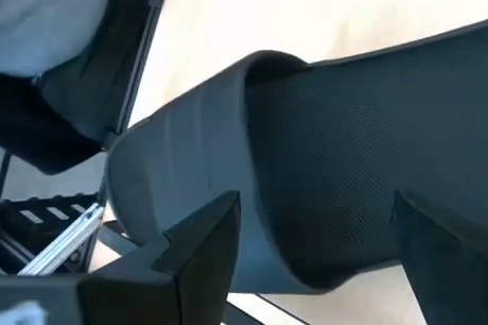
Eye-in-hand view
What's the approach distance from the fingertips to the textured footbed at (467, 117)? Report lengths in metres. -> 0.034
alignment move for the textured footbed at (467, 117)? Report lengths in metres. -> 0.063 to the right, then 0.019 up
